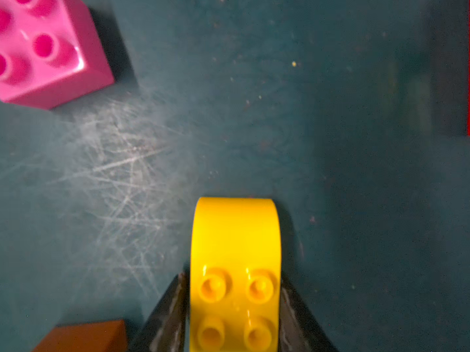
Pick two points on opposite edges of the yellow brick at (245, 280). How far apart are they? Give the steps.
Real size: about 3.1 cm
Opposite edges: (190, 279), (279, 281)
Apparent size = sqrt((279 - 190)^2 + (281 - 279)^2) = 89 px
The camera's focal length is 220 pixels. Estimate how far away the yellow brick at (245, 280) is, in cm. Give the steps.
Depth = focal length * real size / apparent size = 220 * 3.1 / 89 = 7.7 cm
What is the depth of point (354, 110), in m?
0.093
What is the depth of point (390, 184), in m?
0.095
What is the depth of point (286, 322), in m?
0.079
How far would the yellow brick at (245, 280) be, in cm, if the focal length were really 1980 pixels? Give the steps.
Depth = focal length * real size / apparent size = 1980 * 3.1 / 89 = 69.0 cm
